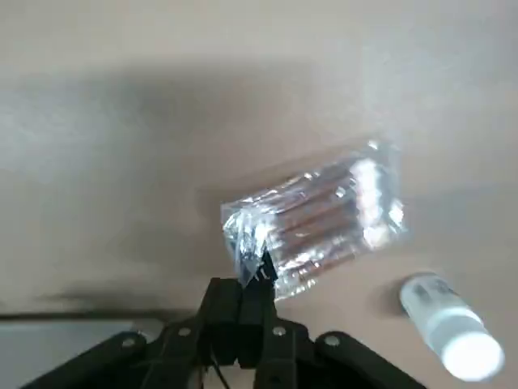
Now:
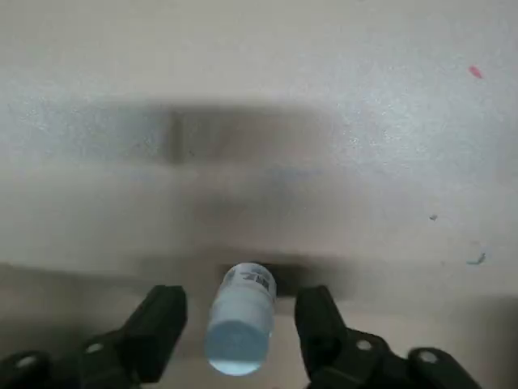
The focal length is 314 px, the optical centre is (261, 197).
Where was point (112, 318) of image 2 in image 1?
hidden
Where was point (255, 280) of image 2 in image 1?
[448, 292]
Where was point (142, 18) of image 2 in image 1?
[324, 78]
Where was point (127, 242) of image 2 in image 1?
[314, 275]
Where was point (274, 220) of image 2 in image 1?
[448, 236]
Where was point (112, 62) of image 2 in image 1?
[296, 122]
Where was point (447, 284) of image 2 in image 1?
out of view
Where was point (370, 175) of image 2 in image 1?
out of view
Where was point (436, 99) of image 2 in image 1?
out of view
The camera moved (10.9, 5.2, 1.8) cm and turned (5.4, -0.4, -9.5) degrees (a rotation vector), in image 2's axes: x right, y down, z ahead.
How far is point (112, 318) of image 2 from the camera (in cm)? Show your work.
In image 1: hidden, so can't triangulate
Depth by eye ≈ 20.4 cm
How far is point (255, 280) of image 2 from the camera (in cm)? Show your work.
In image 1: (448, 292)
Lens distortion: small
With the camera's turn undone = (448, 292) rotated by (-5.4, 0.4, 9.5) degrees = (437, 357)
Parallax in x = 437 − 255 = 182 px
Pixels from centre = 437 − 261 = 176 px
Depth = (focal length × move right − pixels from centre × move ahead) ÷ parallax = (314 × 10.9 − 176 × 1.8) ÷ 182 = (3422.6 − 316.8) ÷ 182 = 3105.8 ÷ 182 = 17.1 cm
